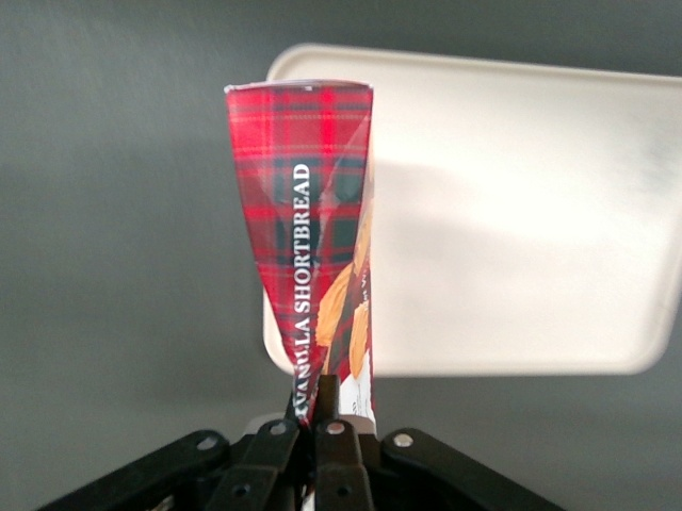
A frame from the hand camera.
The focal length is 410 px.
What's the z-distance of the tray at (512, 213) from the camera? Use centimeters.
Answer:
~34.9 cm.
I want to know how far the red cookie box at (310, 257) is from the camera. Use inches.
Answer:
~4.5 in.
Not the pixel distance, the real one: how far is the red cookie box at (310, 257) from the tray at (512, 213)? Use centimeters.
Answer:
~28.2 cm.
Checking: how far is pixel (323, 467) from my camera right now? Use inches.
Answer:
~3.6 in.
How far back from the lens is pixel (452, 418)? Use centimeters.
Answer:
~40.2 cm.
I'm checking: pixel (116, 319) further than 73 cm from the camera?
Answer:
No.
